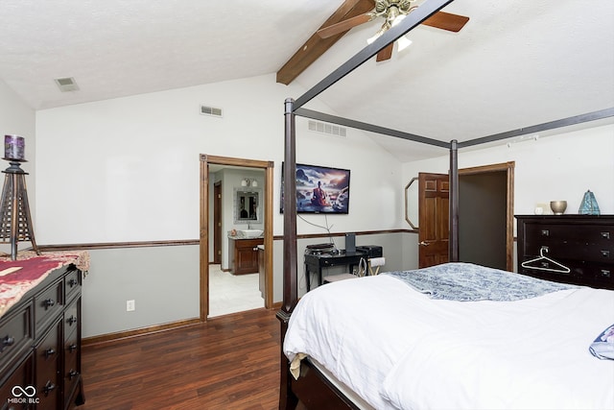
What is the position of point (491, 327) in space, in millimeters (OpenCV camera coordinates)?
(694, 462, 1080)

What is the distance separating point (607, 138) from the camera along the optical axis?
304 centimetres

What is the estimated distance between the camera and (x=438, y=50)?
9.17ft

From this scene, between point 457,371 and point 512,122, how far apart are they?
363 cm

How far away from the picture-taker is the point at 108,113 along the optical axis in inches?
118

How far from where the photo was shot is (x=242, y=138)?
373cm

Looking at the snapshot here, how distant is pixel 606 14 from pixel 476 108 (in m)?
1.42

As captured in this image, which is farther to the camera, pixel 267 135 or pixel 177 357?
pixel 267 135

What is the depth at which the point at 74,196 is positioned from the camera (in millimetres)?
2867

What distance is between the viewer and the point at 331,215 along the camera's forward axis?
450 centimetres

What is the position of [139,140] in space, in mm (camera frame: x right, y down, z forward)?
(-1834, -704, 3146)

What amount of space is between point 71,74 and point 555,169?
5.00m

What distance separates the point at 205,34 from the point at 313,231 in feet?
9.34

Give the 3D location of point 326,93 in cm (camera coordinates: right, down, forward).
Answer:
(29, -164, 423)

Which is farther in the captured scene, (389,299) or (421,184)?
(421,184)

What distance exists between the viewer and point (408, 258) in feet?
17.1

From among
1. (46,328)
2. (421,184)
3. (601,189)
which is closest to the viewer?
(46,328)

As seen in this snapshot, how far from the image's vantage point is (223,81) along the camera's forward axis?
3572 millimetres

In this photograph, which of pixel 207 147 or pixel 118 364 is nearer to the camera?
pixel 118 364

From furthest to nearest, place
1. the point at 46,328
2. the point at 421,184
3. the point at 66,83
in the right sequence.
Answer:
the point at 421,184
the point at 66,83
the point at 46,328

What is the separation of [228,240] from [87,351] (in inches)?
143

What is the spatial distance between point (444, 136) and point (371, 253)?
6.72 ft

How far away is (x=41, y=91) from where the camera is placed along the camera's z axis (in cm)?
239
